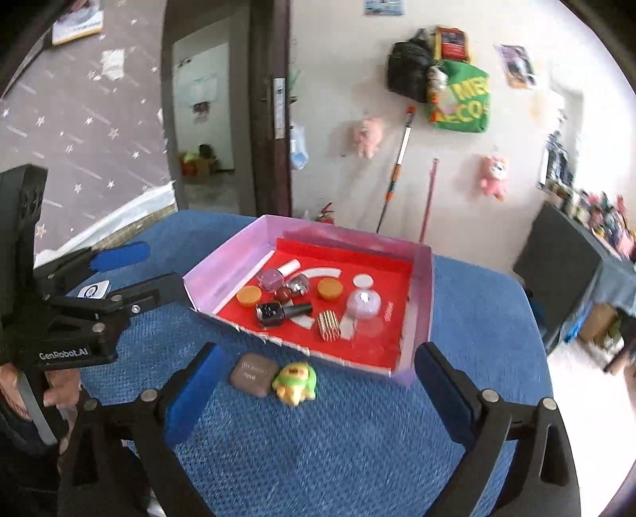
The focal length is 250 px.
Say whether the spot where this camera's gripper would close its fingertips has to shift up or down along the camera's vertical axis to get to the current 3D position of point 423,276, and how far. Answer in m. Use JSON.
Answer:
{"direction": "up", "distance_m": 0.035}

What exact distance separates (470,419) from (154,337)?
0.373m

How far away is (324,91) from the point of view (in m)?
1.128

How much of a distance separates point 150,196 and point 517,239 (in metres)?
1.985

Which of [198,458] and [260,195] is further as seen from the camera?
[260,195]

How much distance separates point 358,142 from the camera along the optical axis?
3.898 feet

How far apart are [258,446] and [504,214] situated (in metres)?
1.634

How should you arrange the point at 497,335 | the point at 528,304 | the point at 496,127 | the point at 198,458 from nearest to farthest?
the point at 198,458, the point at 497,335, the point at 528,304, the point at 496,127

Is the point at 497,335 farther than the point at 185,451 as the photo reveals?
Yes

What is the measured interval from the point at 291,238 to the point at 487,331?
38.9cm

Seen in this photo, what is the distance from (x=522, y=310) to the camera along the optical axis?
0.339m

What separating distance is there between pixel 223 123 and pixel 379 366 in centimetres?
429.6

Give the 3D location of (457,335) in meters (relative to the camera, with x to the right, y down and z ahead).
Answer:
(0.204, 0.087, 0.309)

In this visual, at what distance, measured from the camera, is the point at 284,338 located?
31.2 cm

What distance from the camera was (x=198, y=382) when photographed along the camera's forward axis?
0.082 m

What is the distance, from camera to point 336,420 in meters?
0.225

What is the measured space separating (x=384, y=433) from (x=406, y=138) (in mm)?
1380

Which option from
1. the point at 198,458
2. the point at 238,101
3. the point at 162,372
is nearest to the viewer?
the point at 198,458

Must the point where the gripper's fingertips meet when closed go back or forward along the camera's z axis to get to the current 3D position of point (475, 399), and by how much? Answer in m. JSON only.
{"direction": "back", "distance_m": 0.067}

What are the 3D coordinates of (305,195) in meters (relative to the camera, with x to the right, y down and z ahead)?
(-0.090, -0.540, 1.584)

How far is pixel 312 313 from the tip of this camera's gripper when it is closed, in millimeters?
222

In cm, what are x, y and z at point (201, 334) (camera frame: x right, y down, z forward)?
(-16.1, 8.1, 30.1)

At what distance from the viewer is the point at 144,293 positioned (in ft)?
0.311

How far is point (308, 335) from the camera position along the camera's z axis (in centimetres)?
31.8

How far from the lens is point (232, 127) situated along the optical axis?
1393mm

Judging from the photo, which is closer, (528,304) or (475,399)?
(475,399)

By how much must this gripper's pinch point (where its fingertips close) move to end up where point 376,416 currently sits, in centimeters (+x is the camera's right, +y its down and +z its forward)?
(6.1, 11.4, 9.7)
